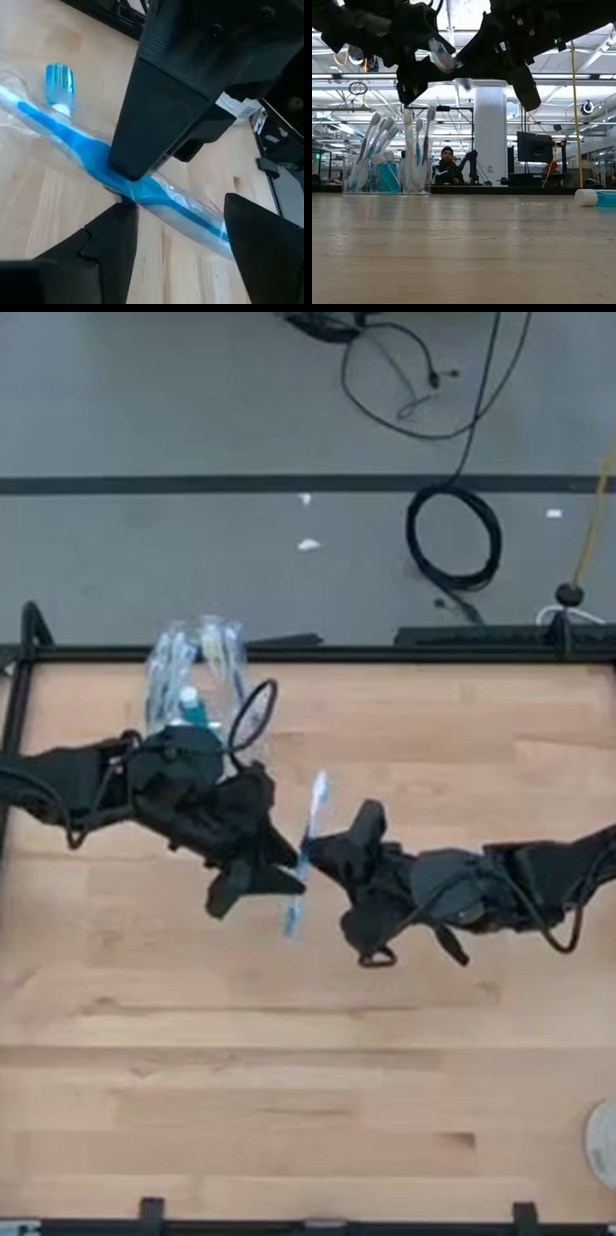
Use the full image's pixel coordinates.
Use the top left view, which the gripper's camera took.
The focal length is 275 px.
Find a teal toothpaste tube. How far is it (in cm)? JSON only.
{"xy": [58, 84], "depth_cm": 33.2}
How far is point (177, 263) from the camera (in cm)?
30.4
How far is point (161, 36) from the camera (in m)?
0.09
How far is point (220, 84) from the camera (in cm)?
9.0
